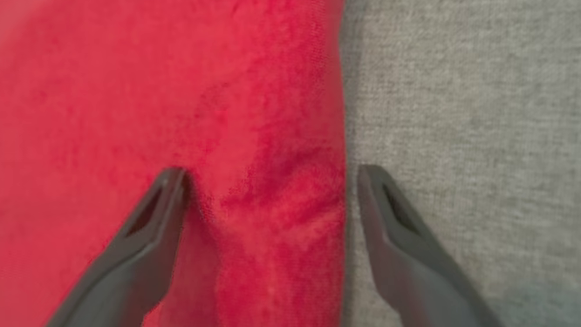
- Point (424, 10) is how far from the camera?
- about 4.2 in
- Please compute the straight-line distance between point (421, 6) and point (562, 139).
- about 1.7 in
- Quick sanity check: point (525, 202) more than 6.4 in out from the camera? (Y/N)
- N
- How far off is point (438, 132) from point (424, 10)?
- about 1.2 in
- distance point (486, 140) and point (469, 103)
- about 0.4 in
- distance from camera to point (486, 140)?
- about 3.7 in
